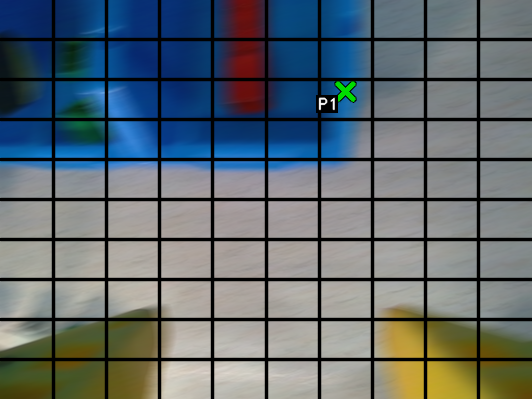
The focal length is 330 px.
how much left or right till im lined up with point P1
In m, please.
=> Should be 0.041 m to the right.
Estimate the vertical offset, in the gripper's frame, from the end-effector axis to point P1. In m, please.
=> 0.048 m up in the tool frame.
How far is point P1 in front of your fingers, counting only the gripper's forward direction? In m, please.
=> About 0.120 m.
